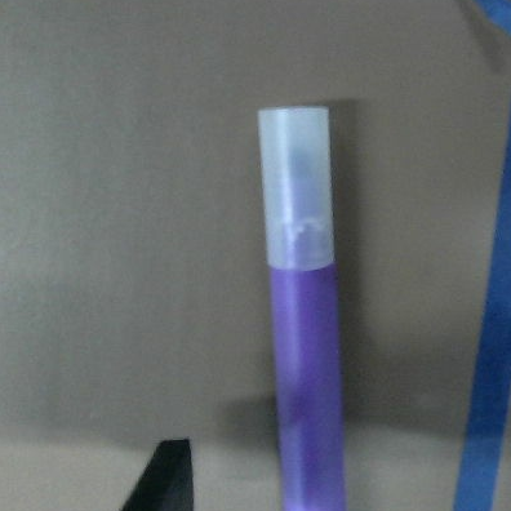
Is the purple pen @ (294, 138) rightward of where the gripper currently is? No
